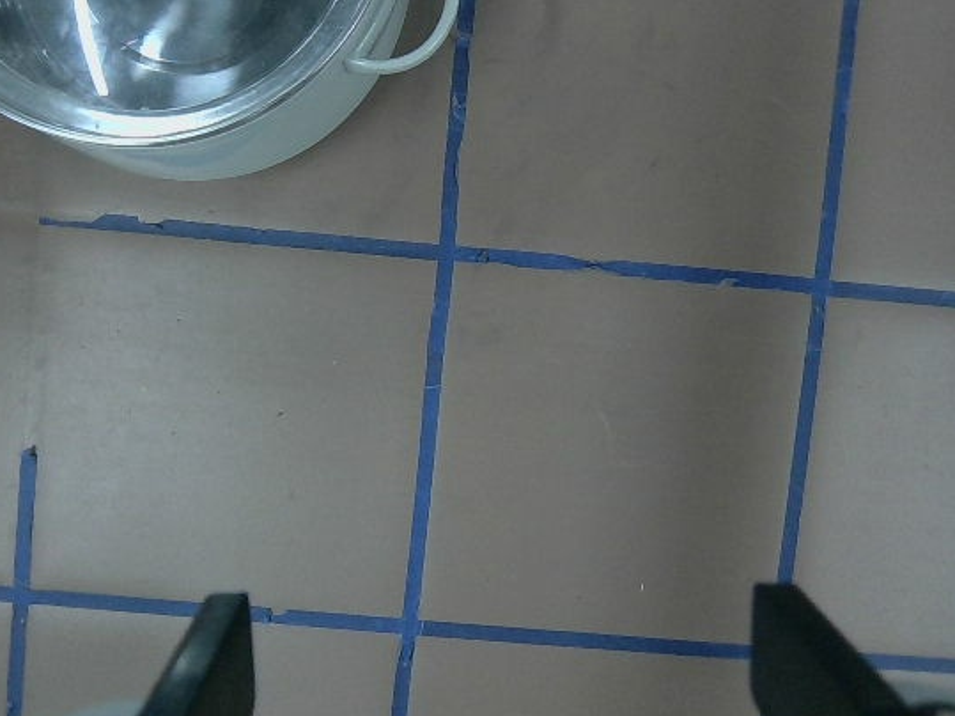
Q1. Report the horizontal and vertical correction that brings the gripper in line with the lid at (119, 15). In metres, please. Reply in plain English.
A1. Pointing the fingers straight at the lid at (119, 15) calls for a shift of 0.178 m to the left and 0.180 m up.

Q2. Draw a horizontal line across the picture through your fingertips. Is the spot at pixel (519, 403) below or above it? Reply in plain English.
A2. The spot at pixel (519, 403) appears above the fingertips in the picture.

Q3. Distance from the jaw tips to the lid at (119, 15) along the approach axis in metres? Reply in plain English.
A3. Only counting the approach direction, the lid at (119, 15) is forward of the fingertip plane by 0.292 m.

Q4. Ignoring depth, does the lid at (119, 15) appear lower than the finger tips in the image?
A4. No.

